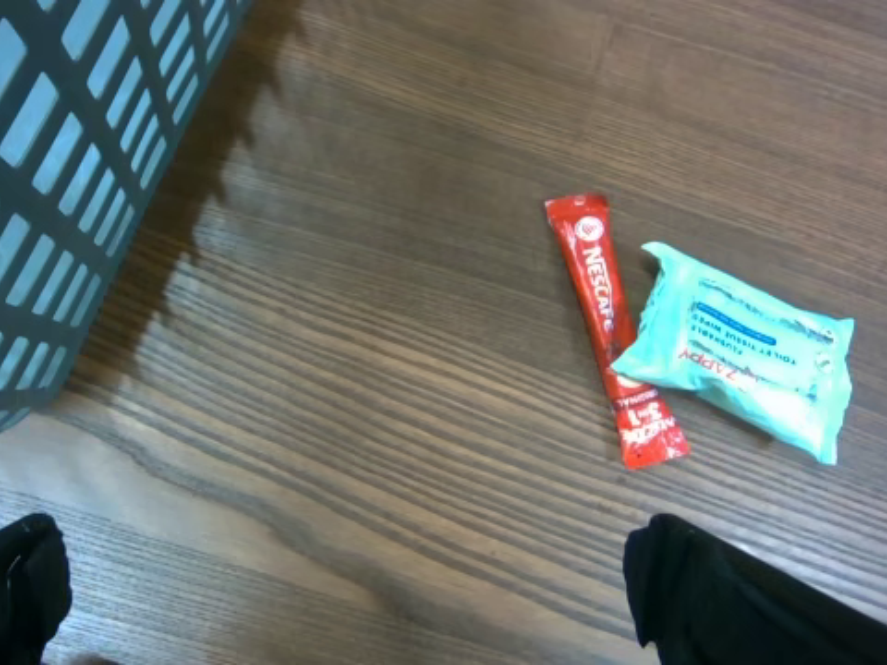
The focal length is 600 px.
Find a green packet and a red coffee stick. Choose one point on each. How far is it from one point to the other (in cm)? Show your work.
Green packet: at (730, 344), depth ≈ 30.6 cm
Red coffee stick: at (579, 213), depth ≈ 33.6 cm
Difference in the image plane ≈ 9.9 cm
Depth difference = 33.6 − 30.6 = 3.0 cm
Distance = √(difference in the image plane² + depth difference²) = √(9.9² + 3.0²) = 10.3 cm
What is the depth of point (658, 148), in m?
0.353
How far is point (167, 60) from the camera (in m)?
0.249
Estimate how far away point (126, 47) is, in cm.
20.8
